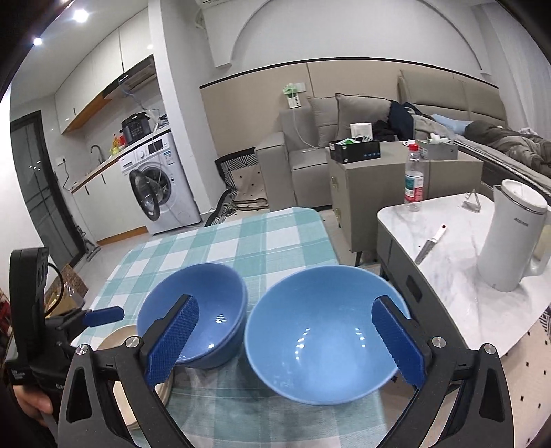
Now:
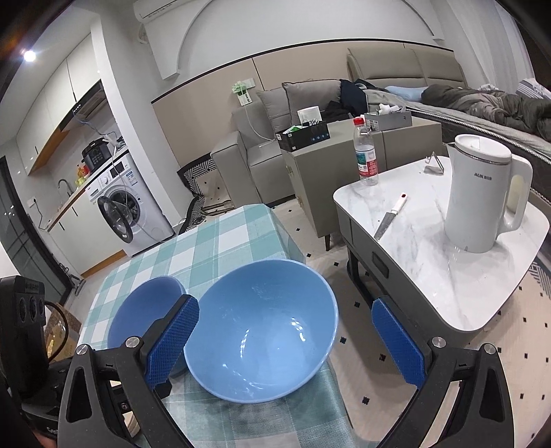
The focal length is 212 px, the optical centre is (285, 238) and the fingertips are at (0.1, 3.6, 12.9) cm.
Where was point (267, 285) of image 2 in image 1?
[330, 290]
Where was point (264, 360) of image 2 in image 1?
[315, 366]
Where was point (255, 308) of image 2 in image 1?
[314, 312]
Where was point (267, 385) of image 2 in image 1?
[316, 390]
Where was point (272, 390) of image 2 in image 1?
[322, 395]
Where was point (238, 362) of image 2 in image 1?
[292, 361]
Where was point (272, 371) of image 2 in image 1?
[324, 377]
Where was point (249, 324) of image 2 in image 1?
[307, 326]
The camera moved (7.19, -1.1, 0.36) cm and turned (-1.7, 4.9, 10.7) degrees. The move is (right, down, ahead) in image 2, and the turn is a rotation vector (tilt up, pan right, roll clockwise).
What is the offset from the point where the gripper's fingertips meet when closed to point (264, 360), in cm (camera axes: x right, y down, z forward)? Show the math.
Match in image 1: (315, 366)
Lens distortion: too large to triangulate
Depth by eye ~ 22.7 cm
Right of the camera ~ -2.6 cm
Down from the camera ~ 14.9 cm
Offset = (right, down, depth) - fingertips = (-2.6, 14.9, 22.7) - (0.1, 3.6, 12.9) = (-2.7, 11.3, 9.8) cm
If I closed now, would that point be between the fingertips? no
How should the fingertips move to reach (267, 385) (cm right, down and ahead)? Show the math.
Match in image 1: (316, 390)
Lens distortion: too large to triangulate
Depth by eye ~ 19.2 cm
Right of the camera ~ -2.0 cm
Down from the camera ~ 16.2 cm
Offset = (right, down, depth) - fingertips = (-2.0, 16.2, 19.2) - (0.1, 3.6, 12.9) = (-2.1, 12.6, 6.3) cm
If I closed now, would that point be between the fingertips? no
